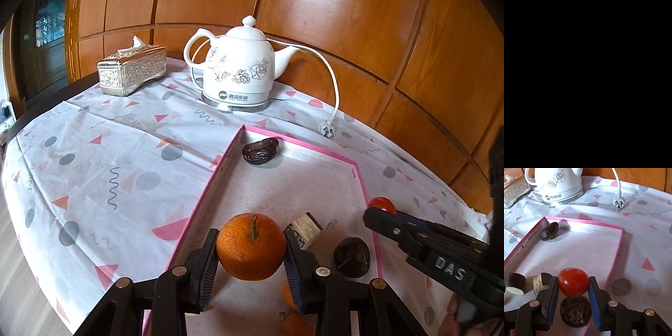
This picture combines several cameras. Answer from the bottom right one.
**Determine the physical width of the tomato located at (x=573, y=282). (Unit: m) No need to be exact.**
The tomato located at (x=573, y=282): about 0.03m.

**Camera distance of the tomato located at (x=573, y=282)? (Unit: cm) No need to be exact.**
Close to 11cm.

